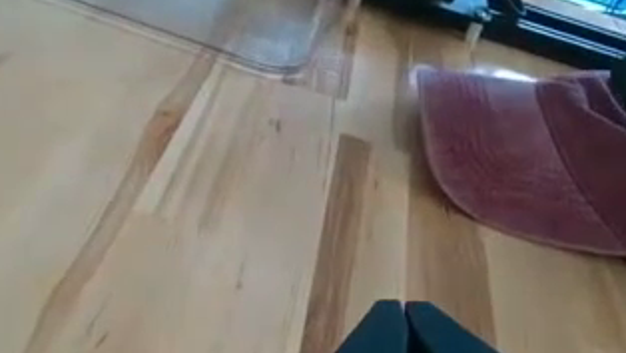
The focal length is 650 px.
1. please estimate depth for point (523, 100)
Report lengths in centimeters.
Roughly 38.3 cm
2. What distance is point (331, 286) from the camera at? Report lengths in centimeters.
Roughly 29.2 cm
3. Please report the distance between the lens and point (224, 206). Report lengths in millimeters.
Roughly 318 mm
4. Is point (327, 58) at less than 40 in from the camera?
Yes
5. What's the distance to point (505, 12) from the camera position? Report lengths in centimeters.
Roughly 58.2 cm
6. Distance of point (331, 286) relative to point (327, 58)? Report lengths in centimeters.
Roughly 22.3 cm
